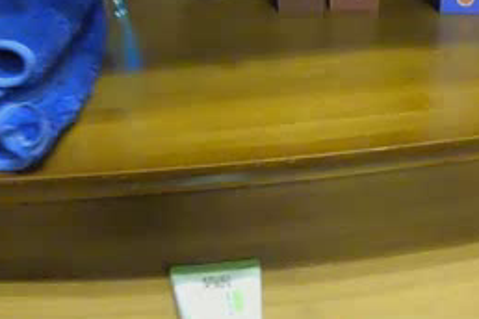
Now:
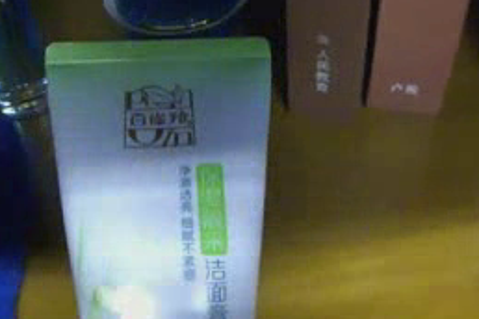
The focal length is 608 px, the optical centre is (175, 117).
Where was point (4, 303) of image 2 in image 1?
[89, 73]
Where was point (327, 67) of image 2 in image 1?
out of view
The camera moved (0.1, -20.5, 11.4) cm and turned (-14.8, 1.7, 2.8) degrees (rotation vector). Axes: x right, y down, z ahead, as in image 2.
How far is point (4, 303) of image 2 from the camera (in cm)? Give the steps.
In image 1: (89, 73)
Lens distortion: too large to triangulate
Depth by eye ~ 23.0 cm
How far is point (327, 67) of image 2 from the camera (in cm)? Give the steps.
In image 1: out of view, so can't triangulate
Depth by eye ~ 26.8 cm
